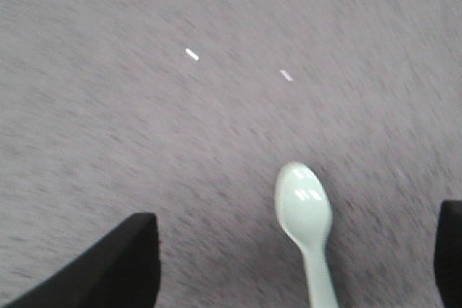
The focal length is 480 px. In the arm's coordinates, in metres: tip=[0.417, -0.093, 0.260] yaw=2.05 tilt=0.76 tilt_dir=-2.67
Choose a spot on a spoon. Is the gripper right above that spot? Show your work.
Spoon: pixel (302, 206)
Spot straight below the gripper: (285, 281)
Gap right in the image ≈ 0.011 m
Gap up in the image ≈ 0.044 m
Image right, in the arm's axes = (cos(yaw), sin(yaw)) = (cos(2.05), sin(2.05)) = (-0.461, 0.887)
Image up, in the arm's axes = (-sin(yaw), cos(yaw)) = (-0.887, -0.461)
Move = gap right × image right + gap up × image up = 0.011 × (-0.461, 0.887) + 0.044 × (-0.887, -0.461) = (-0.044, -0.011) m
New position = tip + move = (0.417, -0.093) + (-0.044, -0.011) = (0.373, -0.104) m
Length of the move = √((-0.044)² + (-0.011)²) = 0.045 m
Lined up (within 0.02 m)? 0.045 ≥ 0.02, so no
